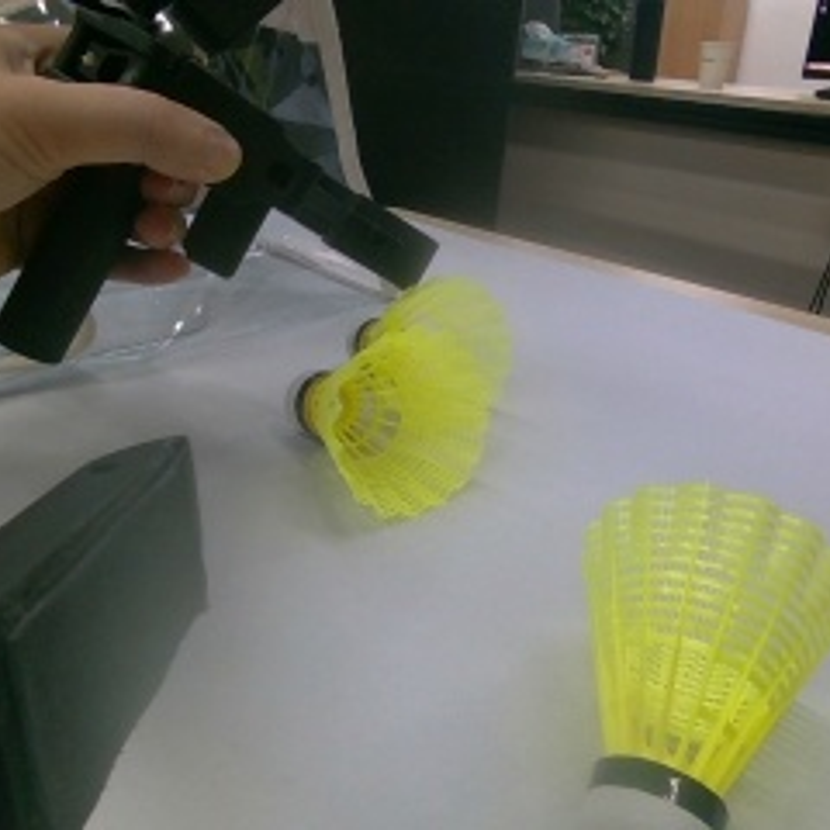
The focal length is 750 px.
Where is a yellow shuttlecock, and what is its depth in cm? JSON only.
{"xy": [451, 319], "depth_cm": 29.1}
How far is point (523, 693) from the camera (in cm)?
19.3
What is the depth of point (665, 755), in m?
0.145
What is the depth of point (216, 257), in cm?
26.4
